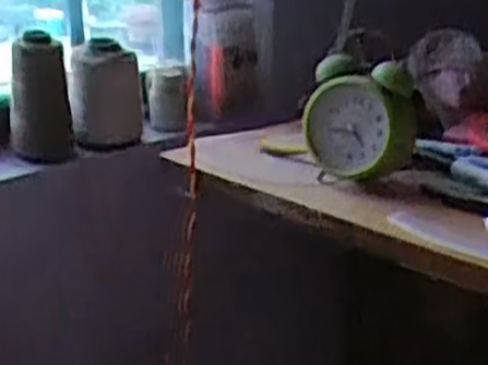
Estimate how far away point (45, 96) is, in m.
0.770
